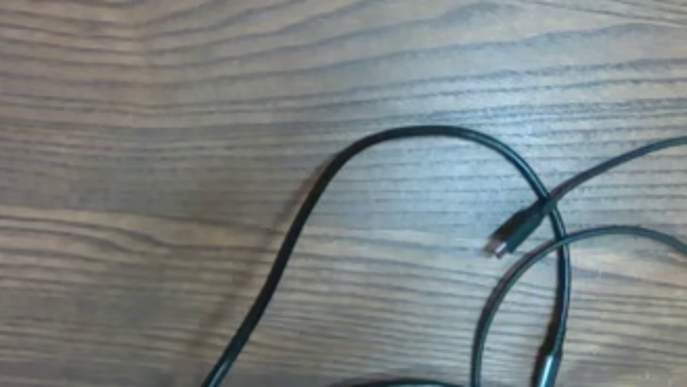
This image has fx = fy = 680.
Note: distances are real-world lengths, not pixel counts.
**Question:** Say how far pixel (x=59, y=30) is from pixel (x=388, y=118). No need to be exact. Write numbers in words.
**Answer:** one hundred fifty-eight millimetres

**Question:** Would you say pixel (x=388, y=118) sits under 600 millimetres away from the camera? (Y/N)
**Answer:** Y

**Question:** what depth is pixel (x=19, y=70) at
No need to be exact. Write numbers in words.
**Answer:** three hundred forty-seven millimetres

